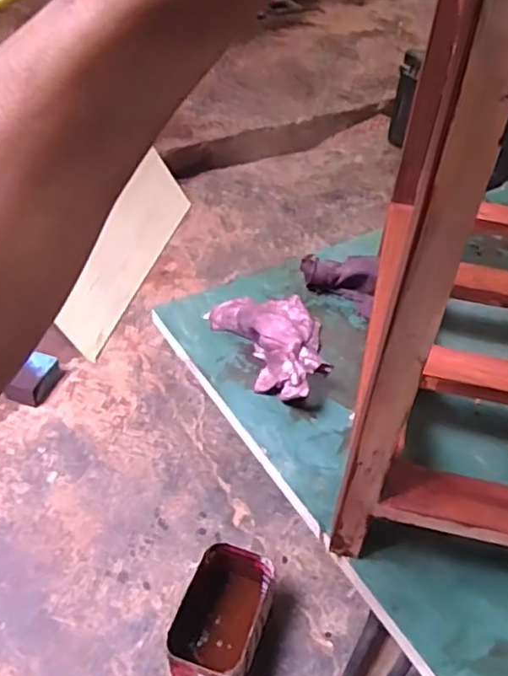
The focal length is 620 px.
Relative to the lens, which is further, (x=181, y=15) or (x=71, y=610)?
(x=71, y=610)

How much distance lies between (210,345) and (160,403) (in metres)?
0.59

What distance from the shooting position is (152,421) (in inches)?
46.76

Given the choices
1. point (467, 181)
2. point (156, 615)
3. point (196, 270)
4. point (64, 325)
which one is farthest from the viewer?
point (196, 270)

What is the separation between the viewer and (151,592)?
3.132 feet

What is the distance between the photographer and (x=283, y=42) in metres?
2.47

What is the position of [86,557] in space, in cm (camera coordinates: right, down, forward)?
(-26.5, 34.9, 99.6)

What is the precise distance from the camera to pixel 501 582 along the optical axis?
0.49m

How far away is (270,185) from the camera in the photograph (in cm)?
182.4

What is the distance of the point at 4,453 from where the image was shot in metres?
1.13

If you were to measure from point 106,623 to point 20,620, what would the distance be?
0.13 metres

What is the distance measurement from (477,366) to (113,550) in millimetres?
707

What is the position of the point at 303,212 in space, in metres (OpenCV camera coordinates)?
(0.140, -0.352, 1.754)

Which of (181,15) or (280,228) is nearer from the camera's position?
(181,15)

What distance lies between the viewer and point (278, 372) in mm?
612

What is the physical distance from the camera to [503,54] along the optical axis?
23.0 centimetres

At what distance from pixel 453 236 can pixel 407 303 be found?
4.5cm

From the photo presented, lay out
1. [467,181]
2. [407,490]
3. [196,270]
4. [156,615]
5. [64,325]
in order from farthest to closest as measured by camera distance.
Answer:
[196,270]
[64,325]
[156,615]
[407,490]
[467,181]

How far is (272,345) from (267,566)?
0.43 meters

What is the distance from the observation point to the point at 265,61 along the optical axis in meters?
2.31

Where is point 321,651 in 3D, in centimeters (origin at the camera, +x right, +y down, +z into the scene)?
(9.9, 45.5, 89.6)

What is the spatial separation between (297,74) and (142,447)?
1.65 metres

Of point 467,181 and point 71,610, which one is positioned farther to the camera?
point 71,610
